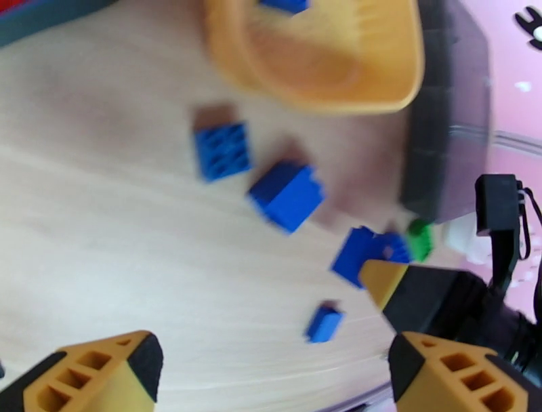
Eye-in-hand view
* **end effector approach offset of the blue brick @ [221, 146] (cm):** 10.6
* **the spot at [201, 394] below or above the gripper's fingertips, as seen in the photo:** below
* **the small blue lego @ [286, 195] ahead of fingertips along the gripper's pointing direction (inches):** 4.5
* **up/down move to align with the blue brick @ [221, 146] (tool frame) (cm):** 4.3 up
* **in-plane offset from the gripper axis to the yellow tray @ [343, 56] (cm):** 5.9 to the right; 10.6 up
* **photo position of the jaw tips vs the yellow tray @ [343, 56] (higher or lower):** lower
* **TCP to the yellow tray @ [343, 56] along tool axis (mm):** 190
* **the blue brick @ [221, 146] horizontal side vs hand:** left
